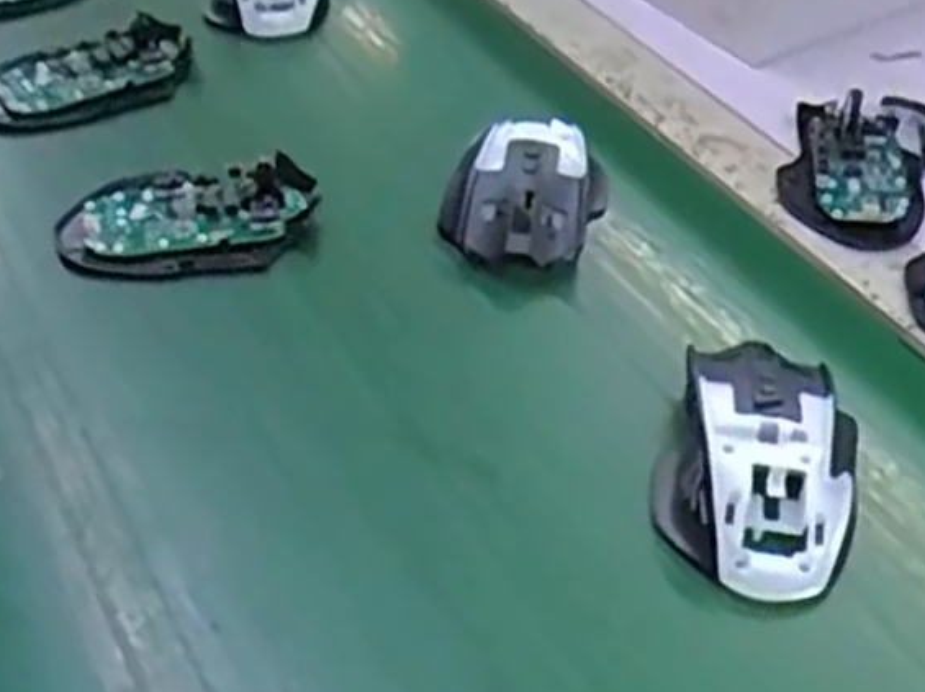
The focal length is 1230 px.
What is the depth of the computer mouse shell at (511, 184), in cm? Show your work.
Edges: (441, 200), (608, 199)
Physical span: about 8.0 cm
Apparent span = sqrt((608 - 441)^2 + (200 - 199)^2) = 167 px
Distance from the camera = focal length * physical span / apparent span = 1230 * 8.0 / 167 = 58.9 cm
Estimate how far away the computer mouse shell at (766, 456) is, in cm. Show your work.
Edges: (756, 340), (758, 603)
Physical span: about 10.1 cm
Apparent span = sqrt((758 - 756)^2 + (603 - 340)^2) = 263 px
Distance from the camera = focal length * physical span / apparent span = 1230 * 10.1 / 263 = 47.2 cm
